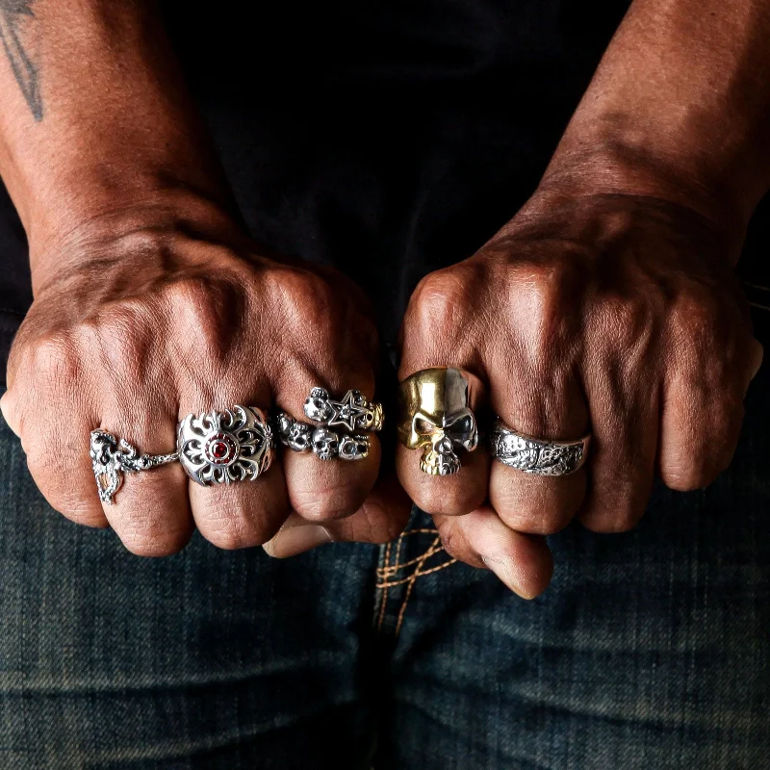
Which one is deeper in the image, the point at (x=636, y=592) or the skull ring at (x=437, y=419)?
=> The point at (x=636, y=592)
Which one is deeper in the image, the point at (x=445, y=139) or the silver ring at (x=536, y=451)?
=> The point at (x=445, y=139)
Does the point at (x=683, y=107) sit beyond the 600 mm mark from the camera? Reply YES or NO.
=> NO
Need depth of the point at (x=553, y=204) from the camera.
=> Approx. 329 mm
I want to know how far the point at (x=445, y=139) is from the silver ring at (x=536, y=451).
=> Approx. 129 mm
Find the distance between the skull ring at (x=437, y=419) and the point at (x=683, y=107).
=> Approx. 116 mm
